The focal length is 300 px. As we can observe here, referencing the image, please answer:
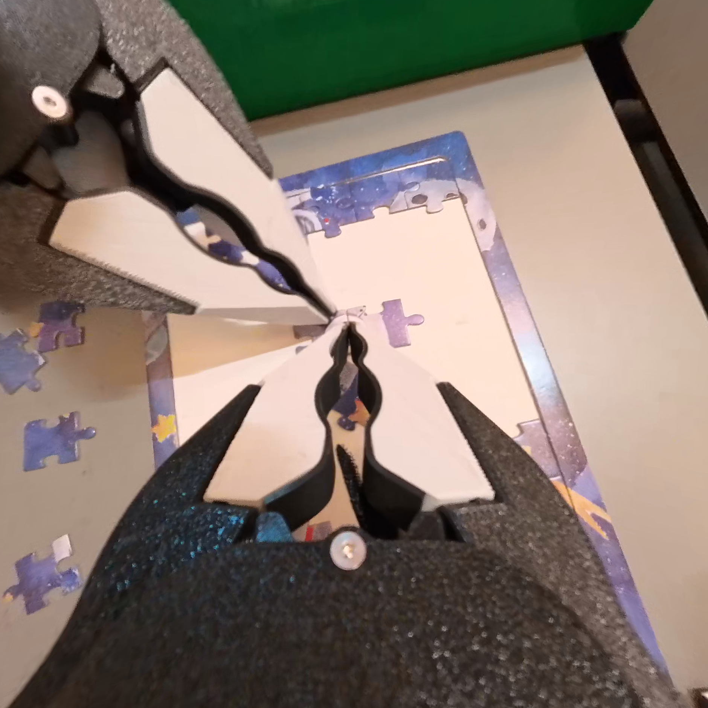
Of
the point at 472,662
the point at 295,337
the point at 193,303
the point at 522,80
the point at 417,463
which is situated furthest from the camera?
the point at 522,80

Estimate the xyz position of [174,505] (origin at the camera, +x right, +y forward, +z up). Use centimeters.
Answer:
(-3.7, 6.2, -3.1)

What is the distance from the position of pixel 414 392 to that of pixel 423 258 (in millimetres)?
112

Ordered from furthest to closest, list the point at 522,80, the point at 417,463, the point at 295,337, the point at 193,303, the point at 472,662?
1. the point at 522,80
2. the point at 295,337
3. the point at 193,303
4. the point at 417,463
5. the point at 472,662

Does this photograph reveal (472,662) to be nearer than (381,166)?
Yes

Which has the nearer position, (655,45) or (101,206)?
(101,206)

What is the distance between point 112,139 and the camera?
0.334 ft

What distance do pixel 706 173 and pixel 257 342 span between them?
270mm

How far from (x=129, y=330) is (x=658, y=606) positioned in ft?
0.981

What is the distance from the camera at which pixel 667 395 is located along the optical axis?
15.0cm

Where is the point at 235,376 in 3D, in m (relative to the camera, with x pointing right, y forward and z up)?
(-0.066, 0.170, -0.012)

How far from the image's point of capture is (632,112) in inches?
7.34

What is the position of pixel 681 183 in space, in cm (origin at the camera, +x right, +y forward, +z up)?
(18.6, 17.4, 9.8)

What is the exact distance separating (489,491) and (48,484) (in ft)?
0.739

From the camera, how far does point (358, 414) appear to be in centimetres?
16.0

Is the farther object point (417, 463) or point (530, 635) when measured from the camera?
point (417, 463)

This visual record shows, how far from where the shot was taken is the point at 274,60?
0.565 ft

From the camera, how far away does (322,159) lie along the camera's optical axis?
19.5cm

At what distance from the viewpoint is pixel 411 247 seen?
0.179 m

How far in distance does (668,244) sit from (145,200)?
0.805 ft

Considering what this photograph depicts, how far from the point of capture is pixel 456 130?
19.1cm

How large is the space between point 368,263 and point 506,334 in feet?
0.283

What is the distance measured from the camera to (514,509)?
0.201 feet
